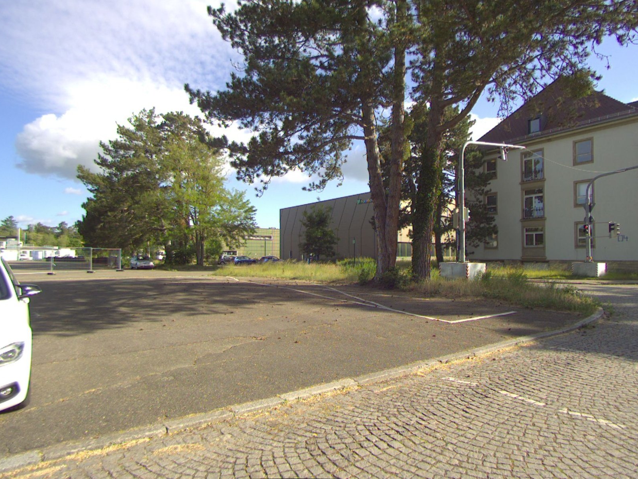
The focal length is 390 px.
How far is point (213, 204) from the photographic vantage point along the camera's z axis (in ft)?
148

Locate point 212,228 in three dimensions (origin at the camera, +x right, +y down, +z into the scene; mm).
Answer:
(-11949, -1206, 43210)

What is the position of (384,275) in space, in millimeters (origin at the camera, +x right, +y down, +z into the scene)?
(2484, 1322, 15068)

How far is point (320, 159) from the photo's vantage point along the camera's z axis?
13436 millimetres

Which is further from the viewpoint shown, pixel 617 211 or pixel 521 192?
pixel 521 192

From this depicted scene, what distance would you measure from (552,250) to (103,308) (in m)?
38.7

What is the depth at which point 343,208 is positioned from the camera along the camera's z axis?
6115 centimetres

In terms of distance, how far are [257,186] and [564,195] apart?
33.8 metres

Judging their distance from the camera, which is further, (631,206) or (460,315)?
(631,206)

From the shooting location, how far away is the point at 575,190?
36.1 meters

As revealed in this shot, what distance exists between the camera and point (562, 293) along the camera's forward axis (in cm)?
1161

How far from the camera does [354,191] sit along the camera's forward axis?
193ft

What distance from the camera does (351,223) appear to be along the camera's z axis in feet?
196

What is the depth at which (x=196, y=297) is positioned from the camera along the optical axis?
1098cm

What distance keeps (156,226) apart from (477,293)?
146 feet

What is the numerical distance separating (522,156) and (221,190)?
33.5m

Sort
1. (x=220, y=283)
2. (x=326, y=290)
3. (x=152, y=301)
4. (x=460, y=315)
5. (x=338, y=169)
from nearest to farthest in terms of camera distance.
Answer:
1. (x=460, y=315)
2. (x=152, y=301)
3. (x=326, y=290)
4. (x=220, y=283)
5. (x=338, y=169)

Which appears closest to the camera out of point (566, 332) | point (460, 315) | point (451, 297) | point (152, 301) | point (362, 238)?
point (566, 332)

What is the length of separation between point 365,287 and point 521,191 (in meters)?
31.8

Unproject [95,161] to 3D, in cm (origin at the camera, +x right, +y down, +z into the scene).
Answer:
(-2655, -891, 4519)

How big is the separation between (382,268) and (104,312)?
10.4 meters

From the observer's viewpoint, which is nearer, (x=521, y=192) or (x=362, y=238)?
(x=521, y=192)

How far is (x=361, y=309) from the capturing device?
9625 mm
